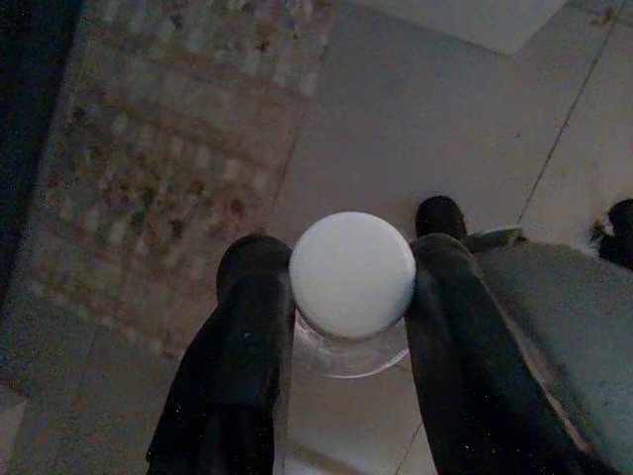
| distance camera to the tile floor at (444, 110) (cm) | 58.2 |
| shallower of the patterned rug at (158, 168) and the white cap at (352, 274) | white cap |
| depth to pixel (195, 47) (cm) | 62.1 |
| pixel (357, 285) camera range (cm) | 8.5 |
